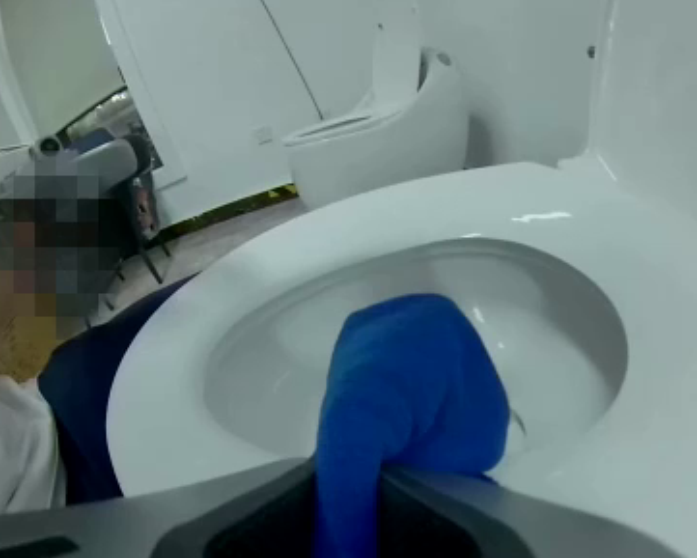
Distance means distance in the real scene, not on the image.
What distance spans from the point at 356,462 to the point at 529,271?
25.9cm

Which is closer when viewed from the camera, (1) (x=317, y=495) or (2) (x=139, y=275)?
(1) (x=317, y=495)

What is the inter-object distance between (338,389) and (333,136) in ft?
2.987

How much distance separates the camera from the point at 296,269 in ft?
0.870

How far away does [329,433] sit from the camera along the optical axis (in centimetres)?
9.2

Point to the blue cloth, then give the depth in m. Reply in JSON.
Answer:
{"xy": [402, 402], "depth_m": 0.099}

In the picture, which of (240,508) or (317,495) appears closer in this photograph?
(240,508)

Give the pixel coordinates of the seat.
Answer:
[692, 402]

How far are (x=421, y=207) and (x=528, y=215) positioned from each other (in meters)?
0.104

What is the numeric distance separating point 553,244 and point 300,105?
1627 mm

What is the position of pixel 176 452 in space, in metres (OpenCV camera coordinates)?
(-0.101, 0.098, 0.136)

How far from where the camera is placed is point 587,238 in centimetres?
21.4

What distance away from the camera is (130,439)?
0.140 m

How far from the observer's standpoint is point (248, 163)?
1.636m

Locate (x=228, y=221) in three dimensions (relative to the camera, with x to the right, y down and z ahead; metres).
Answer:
(-0.728, -0.365, 1.713)

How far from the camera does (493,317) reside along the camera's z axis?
0.306m

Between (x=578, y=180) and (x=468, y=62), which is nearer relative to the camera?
(x=578, y=180)

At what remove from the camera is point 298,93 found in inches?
57.62

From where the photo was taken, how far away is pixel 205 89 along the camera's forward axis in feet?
4.526
